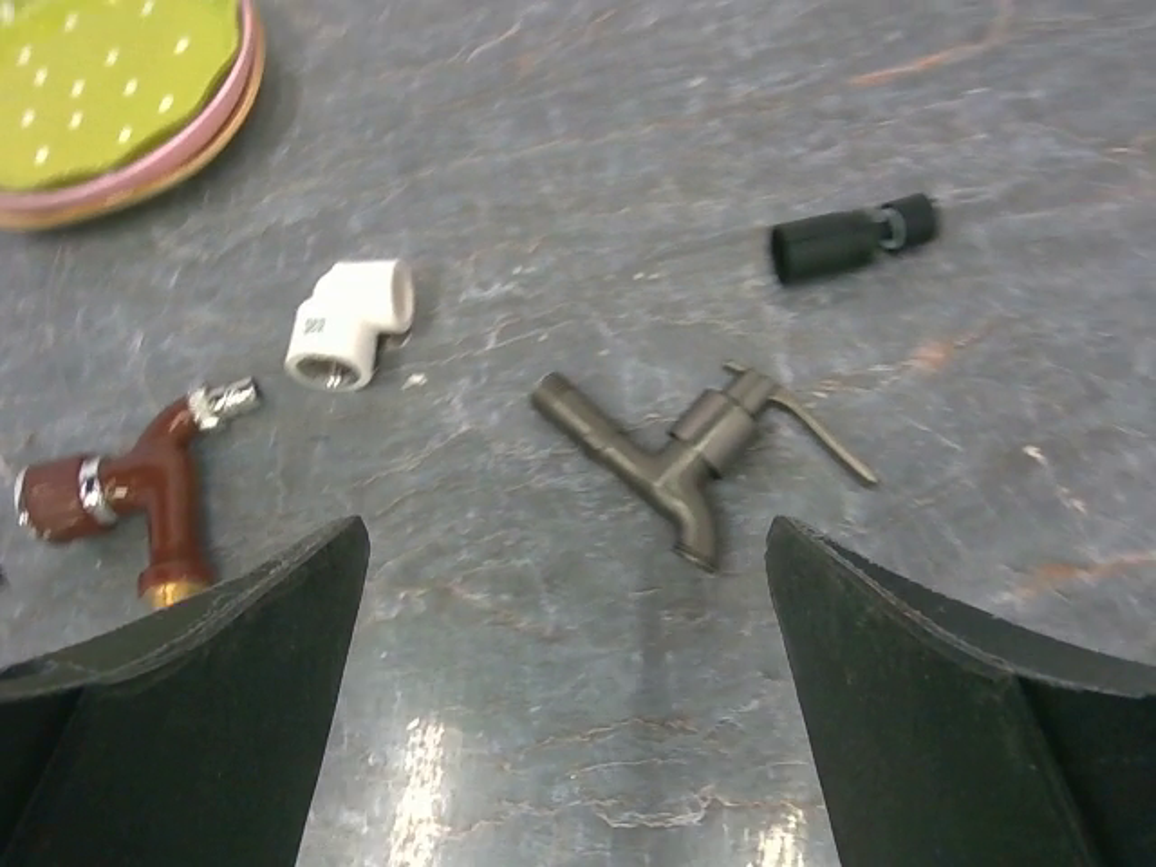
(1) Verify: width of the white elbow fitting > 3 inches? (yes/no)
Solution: no
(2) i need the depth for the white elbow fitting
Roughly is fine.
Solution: 12 inches
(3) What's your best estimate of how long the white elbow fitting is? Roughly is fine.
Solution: 3 inches
